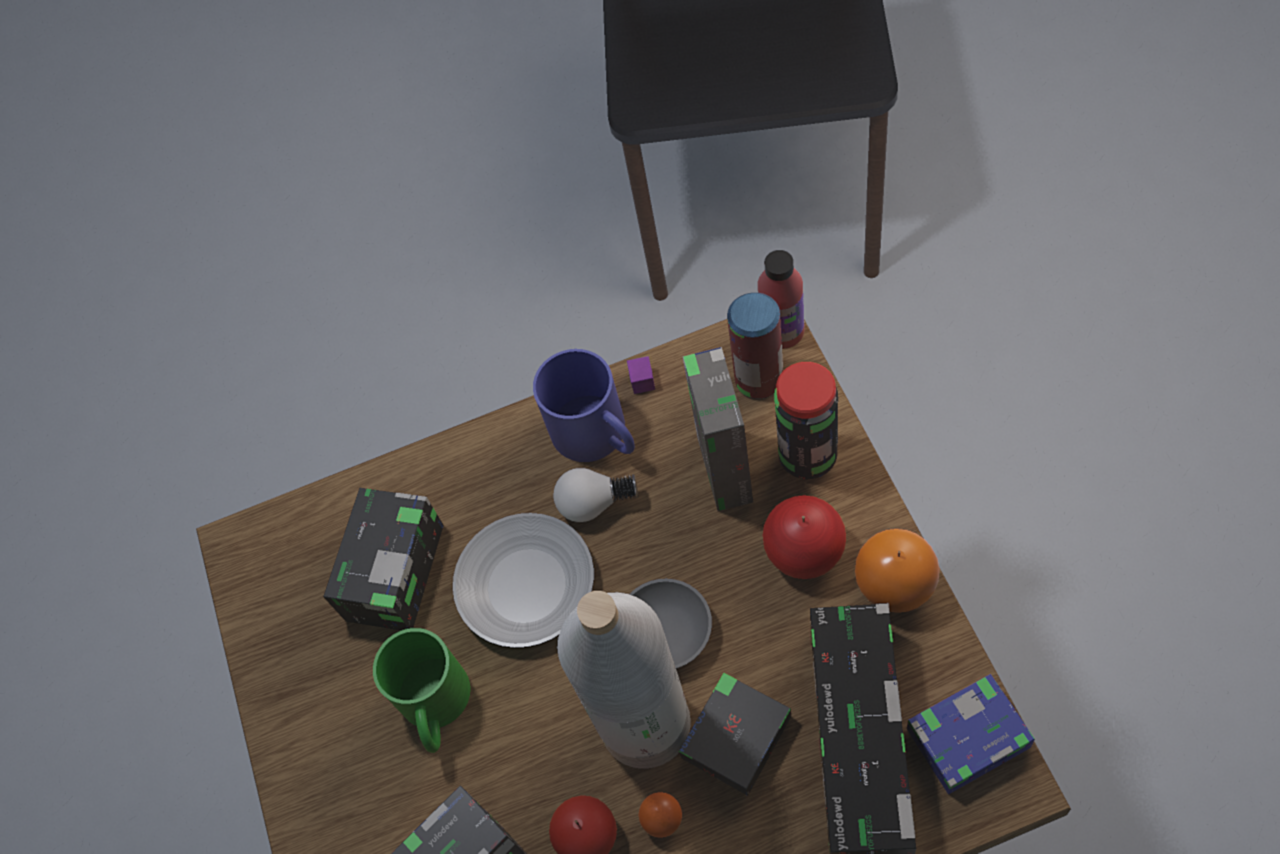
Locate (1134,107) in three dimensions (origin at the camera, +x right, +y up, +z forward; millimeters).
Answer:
(922, 596, 2499)

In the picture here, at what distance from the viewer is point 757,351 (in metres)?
1.36

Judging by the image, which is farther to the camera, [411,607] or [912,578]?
[411,607]

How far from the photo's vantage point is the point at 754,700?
4.146ft

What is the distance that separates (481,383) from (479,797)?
1.20 m

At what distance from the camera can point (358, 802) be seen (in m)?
1.29

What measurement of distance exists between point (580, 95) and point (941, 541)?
1.17 metres

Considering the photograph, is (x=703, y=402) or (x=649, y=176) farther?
(x=649, y=176)

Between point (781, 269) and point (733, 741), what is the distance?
472mm

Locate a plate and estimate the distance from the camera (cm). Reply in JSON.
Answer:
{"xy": [522, 579], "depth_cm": 137.8}

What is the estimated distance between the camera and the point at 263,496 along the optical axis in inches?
91.88

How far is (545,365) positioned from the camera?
4.557 feet

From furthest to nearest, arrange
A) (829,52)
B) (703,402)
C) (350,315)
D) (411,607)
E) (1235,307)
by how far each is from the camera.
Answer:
1. (350,315)
2. (1235,307)
3. (829,52)
4. (411,607)
5. (703,402)

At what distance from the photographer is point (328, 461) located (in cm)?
235.1

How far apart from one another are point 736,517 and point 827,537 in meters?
0.13

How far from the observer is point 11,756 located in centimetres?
216.2

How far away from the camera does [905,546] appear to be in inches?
50.01

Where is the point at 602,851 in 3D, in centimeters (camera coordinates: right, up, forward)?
(-3.4, -38.1, 120.4)
